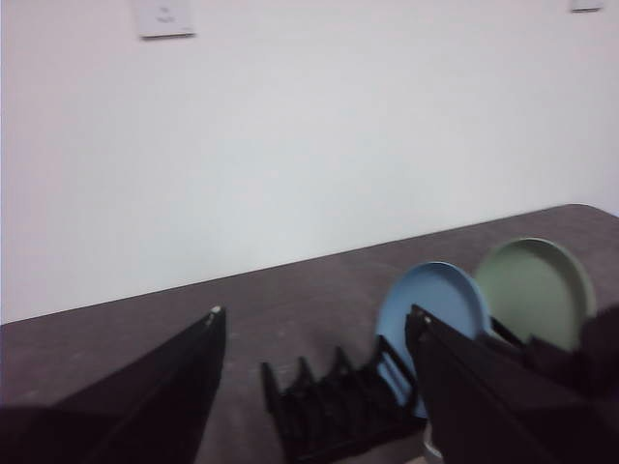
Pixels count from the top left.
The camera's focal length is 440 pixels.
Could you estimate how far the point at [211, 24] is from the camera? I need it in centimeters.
The z-distance from the camera to the point at [211, 24] is 71.0 centimeters.
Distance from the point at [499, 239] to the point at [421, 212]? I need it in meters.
The estimated distance from the point at [499, 239] to the point at [421, 212] is 0.184 meters.
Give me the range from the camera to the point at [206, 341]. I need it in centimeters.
The distance between the lens and the point at [206, 341] is 11.1 centimeters.
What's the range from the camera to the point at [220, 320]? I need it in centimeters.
Seen from the camera, the point at [220, 320] lies at a depth of 12.4 centimeters.
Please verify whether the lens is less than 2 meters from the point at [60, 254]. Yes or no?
yes
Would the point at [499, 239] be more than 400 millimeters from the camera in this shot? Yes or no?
yes
